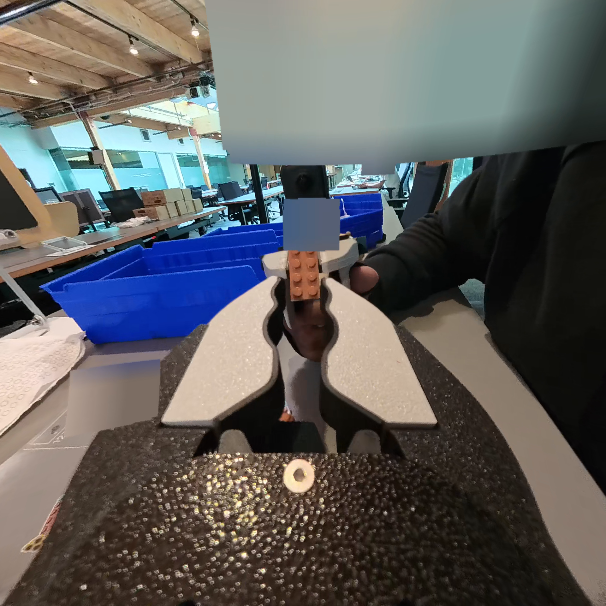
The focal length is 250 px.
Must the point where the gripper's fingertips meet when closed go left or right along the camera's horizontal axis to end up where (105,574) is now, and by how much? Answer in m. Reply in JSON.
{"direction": "left", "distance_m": 0.029}

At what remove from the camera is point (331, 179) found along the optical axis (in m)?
4.587

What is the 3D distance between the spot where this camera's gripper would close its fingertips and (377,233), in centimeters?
77.7

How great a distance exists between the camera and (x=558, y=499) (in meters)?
0.155

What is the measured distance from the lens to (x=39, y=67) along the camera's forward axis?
14.755 ft

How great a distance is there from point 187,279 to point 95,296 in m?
0.131

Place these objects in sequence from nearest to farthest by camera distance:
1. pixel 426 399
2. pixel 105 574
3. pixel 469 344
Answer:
pixel 105 574 → pixel 426 399 → pixel 469 344

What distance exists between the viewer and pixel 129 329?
36.5 centimetres

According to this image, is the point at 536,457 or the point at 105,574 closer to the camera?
the point at 105,574

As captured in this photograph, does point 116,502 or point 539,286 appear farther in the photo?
point 539,286

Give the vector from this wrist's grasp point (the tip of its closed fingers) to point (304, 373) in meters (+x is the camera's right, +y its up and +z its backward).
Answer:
(0.003, -0.088, -0.134)

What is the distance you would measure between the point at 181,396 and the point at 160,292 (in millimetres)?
302

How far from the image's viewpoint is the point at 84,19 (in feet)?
12.550

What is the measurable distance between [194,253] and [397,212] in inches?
69.34

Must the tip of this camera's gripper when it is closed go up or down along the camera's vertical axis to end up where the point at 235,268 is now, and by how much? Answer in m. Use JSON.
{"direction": "up", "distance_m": 0.031}

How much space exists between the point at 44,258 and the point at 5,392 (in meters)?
1.693

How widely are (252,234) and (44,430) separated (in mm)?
388

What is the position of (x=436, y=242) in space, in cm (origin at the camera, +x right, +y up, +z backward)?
(19.7, 8.9, -37.4)

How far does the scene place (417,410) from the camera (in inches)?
2.56

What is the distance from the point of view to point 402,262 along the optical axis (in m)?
0.358

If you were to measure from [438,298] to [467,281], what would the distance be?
85mm

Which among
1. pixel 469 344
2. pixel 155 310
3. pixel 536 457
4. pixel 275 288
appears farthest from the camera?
pixel 155 310

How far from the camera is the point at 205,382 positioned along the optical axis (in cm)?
7.1

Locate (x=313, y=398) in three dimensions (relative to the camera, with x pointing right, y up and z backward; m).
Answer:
(0.010, -0.092, -0.245)

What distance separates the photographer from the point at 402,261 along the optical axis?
0.358m

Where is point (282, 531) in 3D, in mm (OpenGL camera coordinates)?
(-3, -38, -42)

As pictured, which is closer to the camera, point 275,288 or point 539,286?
point 275,288
